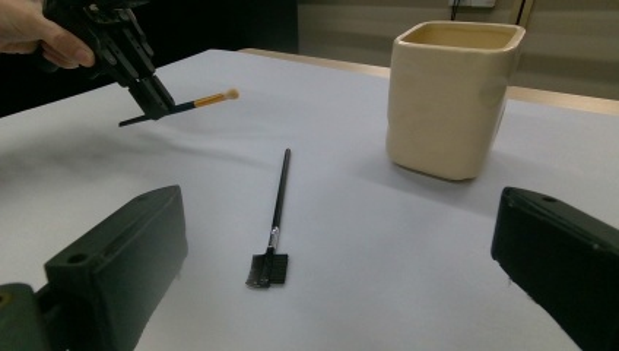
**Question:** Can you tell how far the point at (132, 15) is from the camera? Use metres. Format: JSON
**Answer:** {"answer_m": 0.328}

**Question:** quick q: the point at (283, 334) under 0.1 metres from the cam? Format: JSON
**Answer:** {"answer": false}

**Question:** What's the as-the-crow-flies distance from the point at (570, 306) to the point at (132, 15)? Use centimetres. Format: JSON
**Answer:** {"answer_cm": 40.4}

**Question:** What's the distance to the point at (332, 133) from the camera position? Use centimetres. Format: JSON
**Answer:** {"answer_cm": 35.5}

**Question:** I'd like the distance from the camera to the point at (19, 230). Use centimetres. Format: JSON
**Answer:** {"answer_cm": 26.5}

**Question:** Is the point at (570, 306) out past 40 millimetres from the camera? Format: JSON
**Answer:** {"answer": true}

